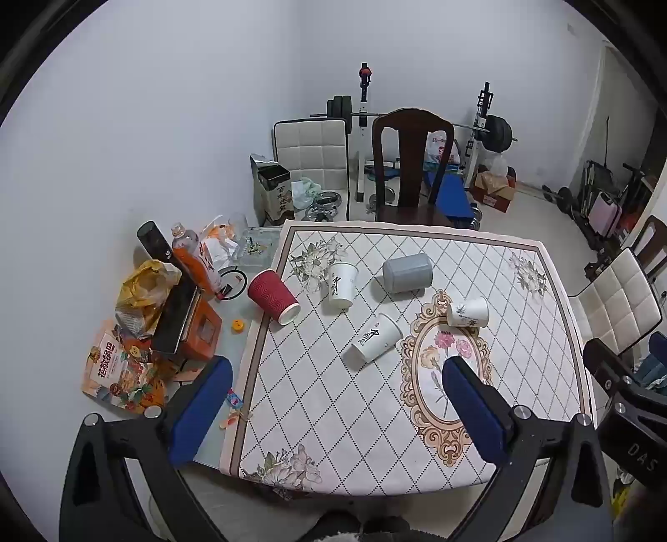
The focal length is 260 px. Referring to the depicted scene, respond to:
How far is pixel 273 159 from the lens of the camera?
4.368 feet

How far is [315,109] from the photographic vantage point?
6.244 feet

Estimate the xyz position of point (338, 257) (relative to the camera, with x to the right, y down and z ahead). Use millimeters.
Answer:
(8, -72, 704)

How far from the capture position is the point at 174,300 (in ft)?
1.60

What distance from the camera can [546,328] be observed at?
1.717 ft

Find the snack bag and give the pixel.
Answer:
[119,373]

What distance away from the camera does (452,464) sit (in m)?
0.37

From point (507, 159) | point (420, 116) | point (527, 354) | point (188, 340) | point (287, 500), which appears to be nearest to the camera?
point (188, 340)

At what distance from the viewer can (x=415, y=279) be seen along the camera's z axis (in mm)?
570

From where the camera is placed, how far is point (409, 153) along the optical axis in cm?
114.2

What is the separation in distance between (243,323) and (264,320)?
0.05m

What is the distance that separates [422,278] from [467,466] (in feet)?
1.43

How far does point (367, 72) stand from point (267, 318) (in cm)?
187.4

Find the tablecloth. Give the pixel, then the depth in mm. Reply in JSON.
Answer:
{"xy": [542, 334], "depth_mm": 516}

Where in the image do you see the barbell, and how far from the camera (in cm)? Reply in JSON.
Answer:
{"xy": [498, 133], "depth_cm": 147.8}

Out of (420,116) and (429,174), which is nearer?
(420,116)

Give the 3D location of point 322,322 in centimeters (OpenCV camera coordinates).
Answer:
(-2.9, 8.9, 58.8)

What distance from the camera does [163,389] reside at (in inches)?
18.28

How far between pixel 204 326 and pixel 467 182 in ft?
7.82

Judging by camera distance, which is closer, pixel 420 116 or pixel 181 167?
pixel 181 167

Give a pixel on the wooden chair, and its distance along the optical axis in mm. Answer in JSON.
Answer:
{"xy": [411, 167], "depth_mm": 1192}
